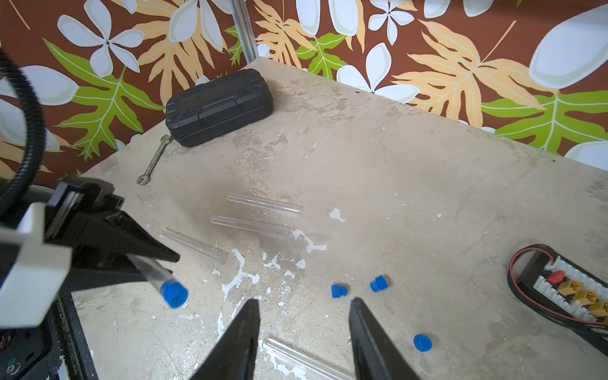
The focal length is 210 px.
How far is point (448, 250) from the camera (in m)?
0.312
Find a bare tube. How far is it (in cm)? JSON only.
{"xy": [245, 199], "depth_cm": 40.2}
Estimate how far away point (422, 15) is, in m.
0.395
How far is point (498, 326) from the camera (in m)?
0.257
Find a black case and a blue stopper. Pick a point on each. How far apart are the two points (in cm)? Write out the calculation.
Black case: pixel (231, 102), depth ≈ 48.8 cm
Blue stopper: pixel (174, 292), depth ≈ 17.2 cm
Difference in the image plane ≈ 27.0 cm
Depth difference = 48.8 - 17.2 = 31.6 cm
Straight-line distance = √(difference in the image plane² + depth difference²) = √(27.0² + 31.6²) = 41.6 cm
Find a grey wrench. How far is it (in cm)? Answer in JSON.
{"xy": [144, 178], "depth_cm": 47.9}
